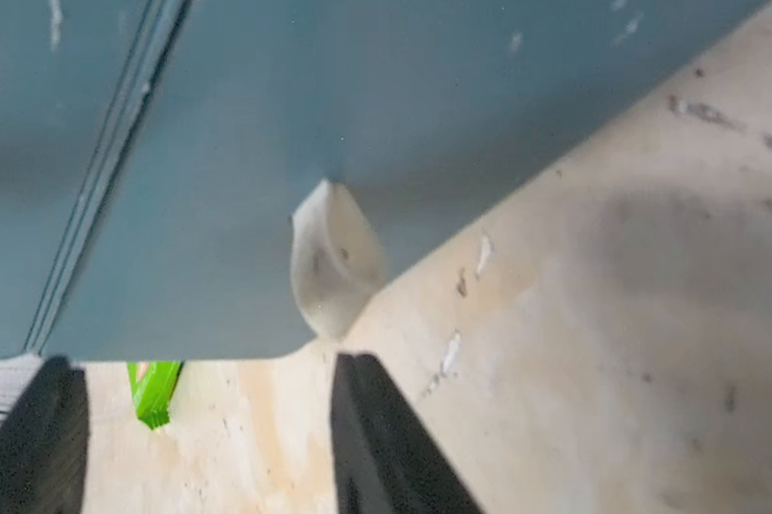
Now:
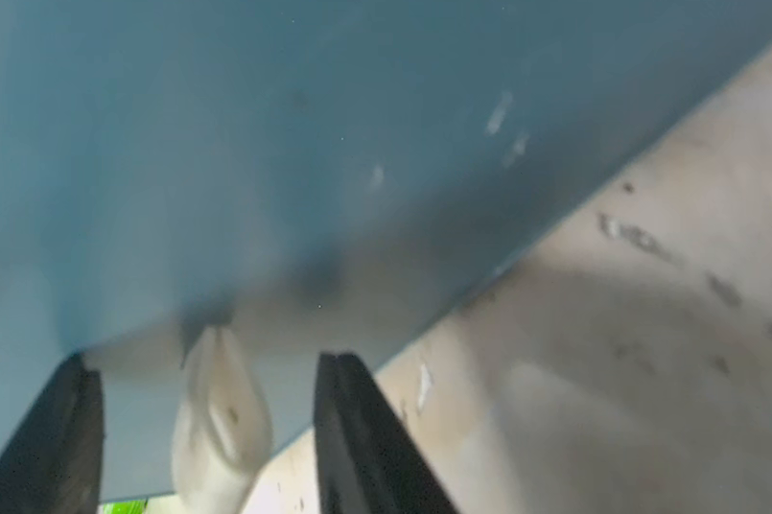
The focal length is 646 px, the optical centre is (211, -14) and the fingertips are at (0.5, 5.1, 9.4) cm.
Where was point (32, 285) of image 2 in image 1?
[209, 109]
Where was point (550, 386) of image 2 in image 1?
[611, 239]
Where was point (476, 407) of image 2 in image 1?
[536, 264]
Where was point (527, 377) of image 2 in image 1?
[589, 234]
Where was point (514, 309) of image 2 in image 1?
[581, 181]
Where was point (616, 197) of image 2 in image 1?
[687, 81]
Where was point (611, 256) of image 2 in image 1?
[677, 129]
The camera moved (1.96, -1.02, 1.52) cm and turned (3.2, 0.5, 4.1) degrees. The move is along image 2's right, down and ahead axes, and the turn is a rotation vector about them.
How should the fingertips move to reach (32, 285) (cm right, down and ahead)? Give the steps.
Match in image 1: (209, 109)
Lens distortion: small
Without the rotation = (209, 109) rotated by (-3.2, -0.5, -4.1) degrees = (214, 147)
Disparity in x = 214 - 32 = 182 px
Pixels from centre = 214 - 211 = 3 px
Depth = (focal length × move right - pixels from centre × move ahead) / disparity = (646 × 1.96 - 3 × 1.52) / 182 = (1266.16 - 4.56) / 182 = 1261.6 / 182 = 6.9 cm
Right of the camera ≈ -1.9 cm
Down from the camera ≈ 3.0 cm
From the fingertips = (right, down, depth) - fingertips = (-1.9, 3.0, 6.9) - (0.5, 5.1, 9.4) = (-2.4, -2.1, -2.5) cm
Between the fingers? no
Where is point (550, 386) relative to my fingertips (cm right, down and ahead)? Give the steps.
Match in image 1: (611, 239)
Lens distortion: small
Without the rotation = (611, 239) rotated by (-3.2, -0.5, -4.1) degrees = (631, 250)
Disparity in y = 250 - 386 = -136 px
Pixels from centre = 250 - (-14) = 264 px
Depth = (focal length × move down - pixels from centre × move ahead) / disparity = (646 × (-1.02) - 264 × 1.52) / (-136) = (-658.92 - 401.28) / (-136) = -1060.2 / (-136) = 7.8 cm
Right of the camera ≈ 4.1 cm
Down from the camera ≈ 4.5 cm
From the fingertips = (right, down, depth) - fingertips = (4.1, 4.5, 7.8) - (0.5, 5.1, 9.4) = (3.6, -0.6, -1.6) cm
Between the fingers? maybe
